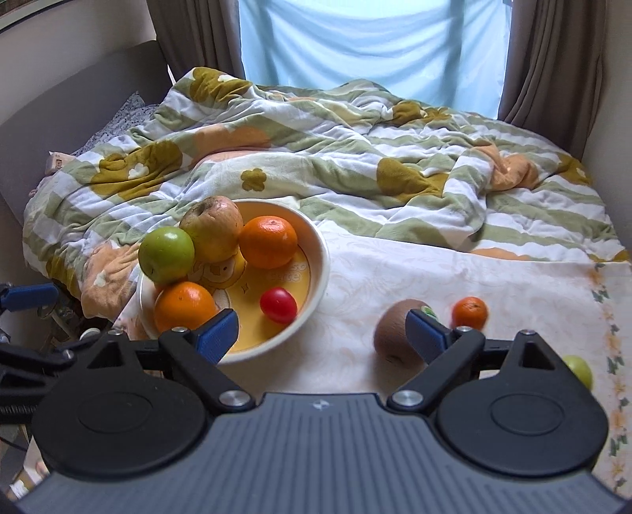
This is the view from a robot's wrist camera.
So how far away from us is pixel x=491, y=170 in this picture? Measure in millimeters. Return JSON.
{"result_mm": 649}
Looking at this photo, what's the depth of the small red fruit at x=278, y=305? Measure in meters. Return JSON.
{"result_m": 0.241}
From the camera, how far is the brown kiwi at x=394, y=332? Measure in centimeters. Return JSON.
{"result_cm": 21.2}
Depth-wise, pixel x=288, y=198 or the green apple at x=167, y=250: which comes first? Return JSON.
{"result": "green apple at x=167, y=250"}
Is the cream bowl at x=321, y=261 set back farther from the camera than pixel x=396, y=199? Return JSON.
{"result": false}
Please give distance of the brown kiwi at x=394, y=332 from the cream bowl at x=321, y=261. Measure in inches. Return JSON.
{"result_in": 3.6}
